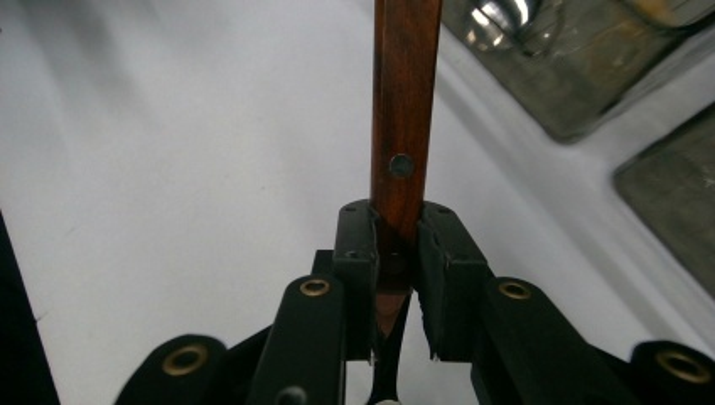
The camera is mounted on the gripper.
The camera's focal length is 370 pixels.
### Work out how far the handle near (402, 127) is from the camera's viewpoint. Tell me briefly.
The camera is separated from the handle near (402, 127) by 78 millimeters.

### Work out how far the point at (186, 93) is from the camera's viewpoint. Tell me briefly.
The camera is separated from the point at (186, 93) by 215 millimeters.

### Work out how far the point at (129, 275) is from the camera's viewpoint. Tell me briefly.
The camera is separated from the point at (129, 275) by 185 millimeters.

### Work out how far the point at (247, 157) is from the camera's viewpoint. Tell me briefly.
The camera is separated from the point at (247, 157) by 197 millimeters.

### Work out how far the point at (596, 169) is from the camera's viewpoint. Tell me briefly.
The camera is separated from the point at (596, 169) by 173 millimeters.

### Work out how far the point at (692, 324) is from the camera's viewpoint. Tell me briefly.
The camera is separated from the point at (692, 324) by 150 millimeters.

